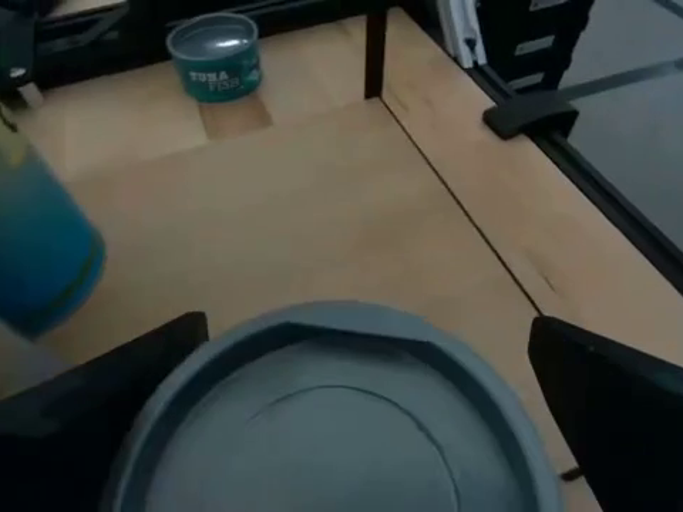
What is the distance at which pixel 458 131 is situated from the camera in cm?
30.6

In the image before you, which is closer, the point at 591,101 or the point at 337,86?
the point at 337,86

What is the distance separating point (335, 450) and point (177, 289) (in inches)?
5.23

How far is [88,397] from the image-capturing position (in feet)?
0.208

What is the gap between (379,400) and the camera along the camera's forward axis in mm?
74

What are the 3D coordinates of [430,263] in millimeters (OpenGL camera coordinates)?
(36, -3, -189)

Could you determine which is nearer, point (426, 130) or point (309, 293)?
point (309, 293)

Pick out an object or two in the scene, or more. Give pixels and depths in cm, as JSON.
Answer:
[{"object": "grey lid", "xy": [323, 428], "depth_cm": 7.3}, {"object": "small tuna tin", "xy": [215, 59], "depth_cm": 31.0}]

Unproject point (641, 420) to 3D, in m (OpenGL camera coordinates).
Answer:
(0.050, -0.027, -0.076)

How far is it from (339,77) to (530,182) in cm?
16.2

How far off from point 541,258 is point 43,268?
0.227 m

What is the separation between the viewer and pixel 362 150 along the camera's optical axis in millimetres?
230

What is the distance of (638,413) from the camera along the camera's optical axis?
7.7 centimetres

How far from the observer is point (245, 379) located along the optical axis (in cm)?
7.8

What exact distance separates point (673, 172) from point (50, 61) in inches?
57.98

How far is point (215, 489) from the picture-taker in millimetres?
71

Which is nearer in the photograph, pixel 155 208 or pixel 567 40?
pixel 155 208

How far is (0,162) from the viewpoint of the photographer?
13.6cm
